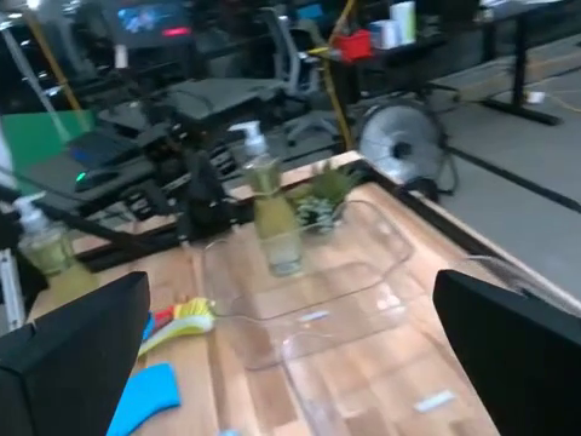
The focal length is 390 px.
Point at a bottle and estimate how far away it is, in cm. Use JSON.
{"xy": [276, 225], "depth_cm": 59.1}
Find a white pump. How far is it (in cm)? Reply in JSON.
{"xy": [256, 143], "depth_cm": 55.2}
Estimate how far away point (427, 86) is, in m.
3.713
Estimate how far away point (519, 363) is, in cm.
7.7
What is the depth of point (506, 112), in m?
3.024
